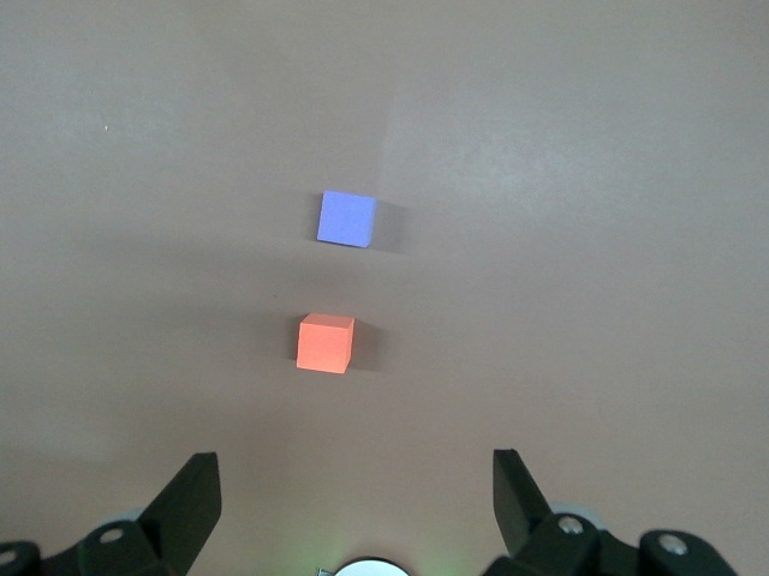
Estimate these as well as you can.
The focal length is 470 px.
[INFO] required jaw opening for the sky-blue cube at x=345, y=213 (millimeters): 63
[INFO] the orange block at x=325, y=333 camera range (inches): 23.2
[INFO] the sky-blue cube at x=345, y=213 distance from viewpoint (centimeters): 56.1
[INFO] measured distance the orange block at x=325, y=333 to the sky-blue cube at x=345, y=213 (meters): 0.153
